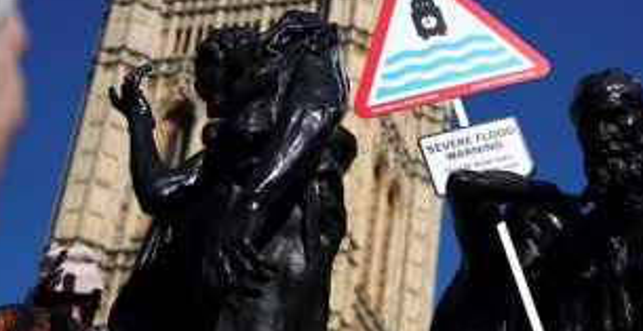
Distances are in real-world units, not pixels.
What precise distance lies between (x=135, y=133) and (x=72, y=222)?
126ft

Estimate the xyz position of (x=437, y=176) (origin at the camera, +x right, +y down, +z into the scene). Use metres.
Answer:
(0.37, 0.03, 4.39)

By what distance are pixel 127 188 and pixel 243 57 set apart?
39.3 metres

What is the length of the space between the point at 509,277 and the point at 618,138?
534 mm

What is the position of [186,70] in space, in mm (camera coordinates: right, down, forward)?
(-4291, -3023, 44453)

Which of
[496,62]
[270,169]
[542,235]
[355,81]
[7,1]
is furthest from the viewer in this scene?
[355,81]

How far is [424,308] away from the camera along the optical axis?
46.1m

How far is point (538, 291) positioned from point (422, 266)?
41.8 m

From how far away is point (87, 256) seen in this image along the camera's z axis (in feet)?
16.5

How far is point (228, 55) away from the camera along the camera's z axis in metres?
4.05

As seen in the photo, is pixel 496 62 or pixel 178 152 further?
pixel 178 152

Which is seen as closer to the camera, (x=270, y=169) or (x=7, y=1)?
(x=7, y=1)

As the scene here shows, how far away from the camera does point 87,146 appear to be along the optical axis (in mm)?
42822

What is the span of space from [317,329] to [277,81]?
72 centimetres

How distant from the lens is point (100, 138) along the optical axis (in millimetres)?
42796

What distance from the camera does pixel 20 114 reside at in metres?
1.12

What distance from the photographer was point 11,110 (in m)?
1.11

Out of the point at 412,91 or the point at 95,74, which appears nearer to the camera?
the point at 412,91

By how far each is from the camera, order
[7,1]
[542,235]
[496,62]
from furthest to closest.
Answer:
[496,62] → [542,235] → [7,1]

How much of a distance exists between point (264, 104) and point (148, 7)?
41993mm

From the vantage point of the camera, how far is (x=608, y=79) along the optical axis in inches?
151

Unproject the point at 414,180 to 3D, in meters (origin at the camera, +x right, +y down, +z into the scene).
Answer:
(3.07, 0.49, 46.10)

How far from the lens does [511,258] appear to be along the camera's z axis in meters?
3.68
